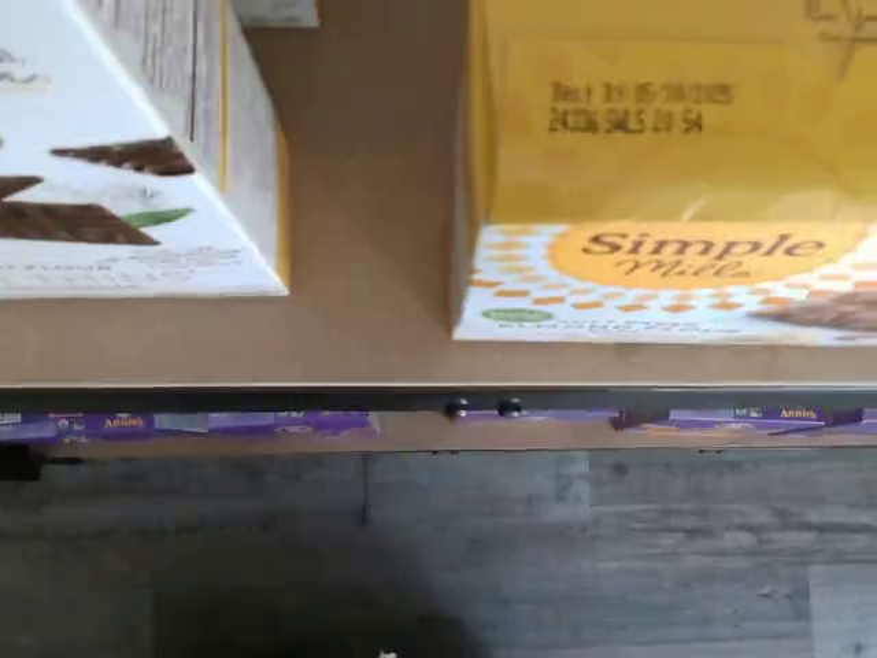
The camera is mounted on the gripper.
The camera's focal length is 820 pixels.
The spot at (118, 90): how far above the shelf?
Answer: ~14.5 cm.
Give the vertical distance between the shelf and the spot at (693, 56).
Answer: ~13.5 cm.
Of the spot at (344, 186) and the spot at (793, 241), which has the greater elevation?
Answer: The spot at (793, 241).
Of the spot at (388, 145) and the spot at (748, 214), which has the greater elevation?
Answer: The spot at (748, 214).
